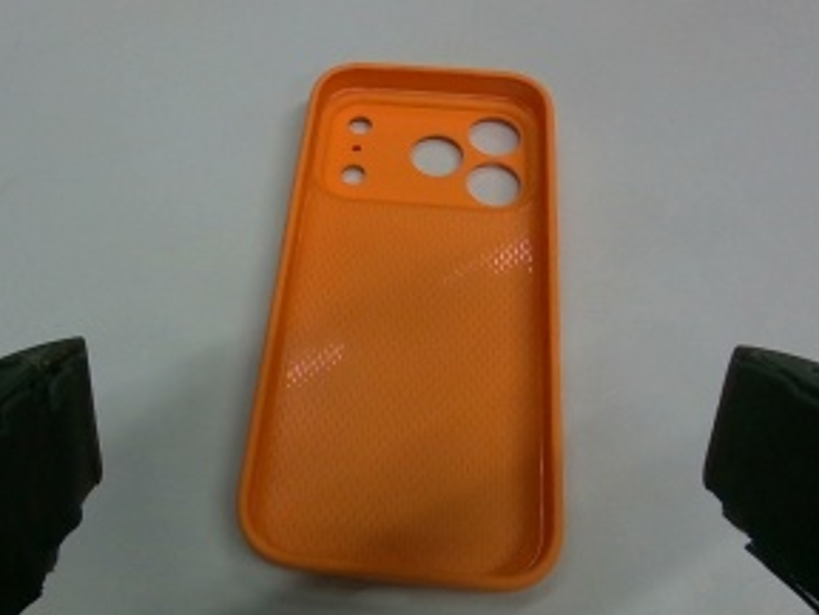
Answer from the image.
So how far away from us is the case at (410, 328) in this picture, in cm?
Approximately 17.0cm
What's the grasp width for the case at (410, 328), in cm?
Approximately 7.6cm
